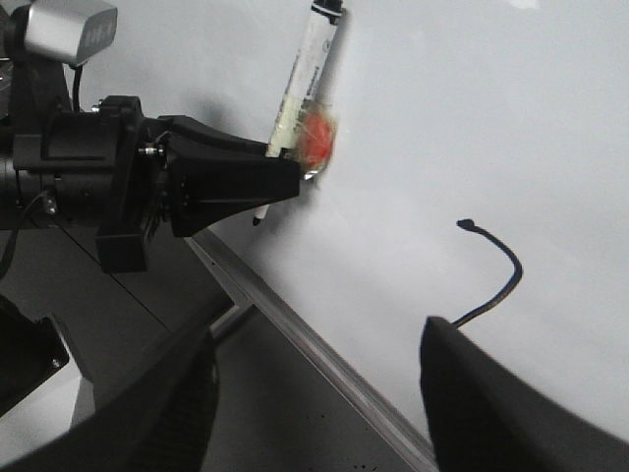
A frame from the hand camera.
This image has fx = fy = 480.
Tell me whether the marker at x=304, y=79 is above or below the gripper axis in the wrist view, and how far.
Up 54 mm
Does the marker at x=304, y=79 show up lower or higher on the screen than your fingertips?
Higher
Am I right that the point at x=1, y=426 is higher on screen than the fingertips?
No
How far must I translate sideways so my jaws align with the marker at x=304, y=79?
Left 6 mm
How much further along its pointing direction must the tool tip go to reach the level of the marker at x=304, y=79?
166 mm
